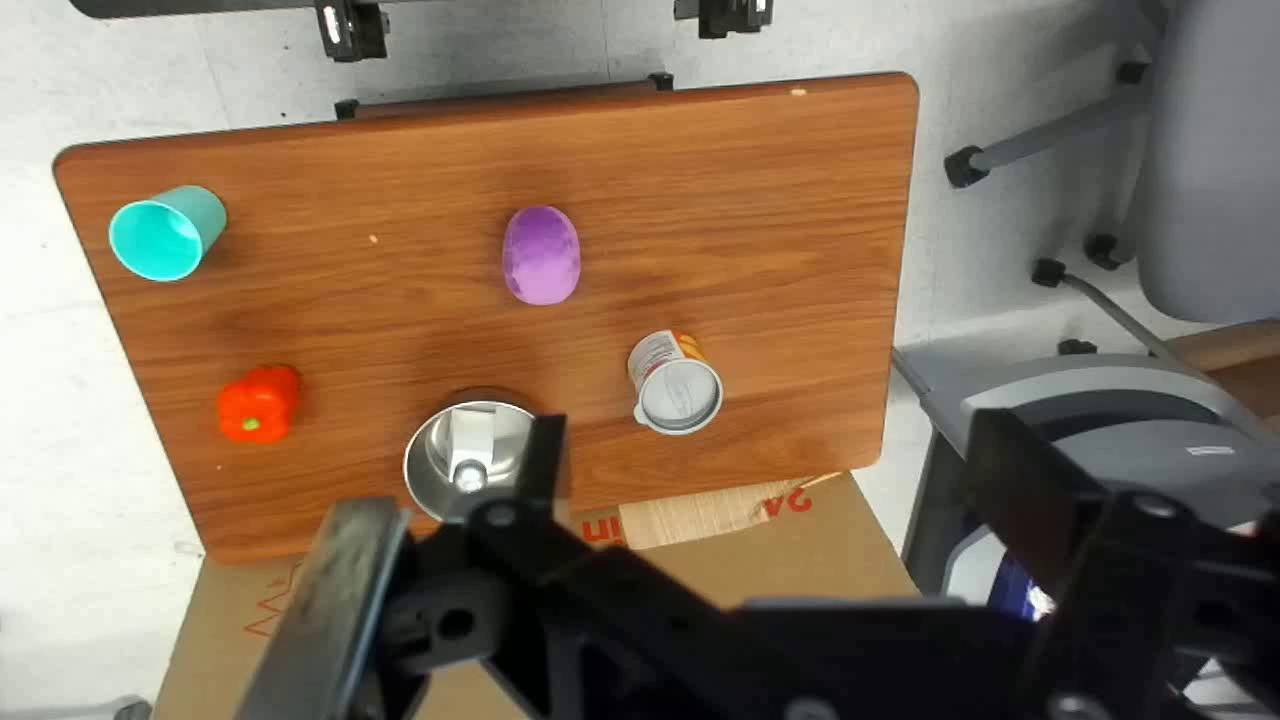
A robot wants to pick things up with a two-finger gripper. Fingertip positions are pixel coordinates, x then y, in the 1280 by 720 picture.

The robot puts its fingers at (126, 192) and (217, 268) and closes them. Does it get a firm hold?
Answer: Yes

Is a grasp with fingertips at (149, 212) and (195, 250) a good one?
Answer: No

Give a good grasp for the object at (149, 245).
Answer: [[128, 184], [216, 274]]

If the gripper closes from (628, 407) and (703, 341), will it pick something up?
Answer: Yes

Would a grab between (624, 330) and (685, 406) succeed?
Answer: No

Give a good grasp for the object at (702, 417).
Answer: [[617, 401], [721, 356]]

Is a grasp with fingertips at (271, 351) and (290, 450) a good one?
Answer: Yes

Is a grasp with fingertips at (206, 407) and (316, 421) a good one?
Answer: Yes

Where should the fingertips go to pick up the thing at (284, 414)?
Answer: [[212, 405], [307, 401]]

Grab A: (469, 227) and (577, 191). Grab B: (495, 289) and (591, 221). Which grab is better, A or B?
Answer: B

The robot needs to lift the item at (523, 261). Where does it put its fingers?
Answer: [[488, 246], [590, 254]]

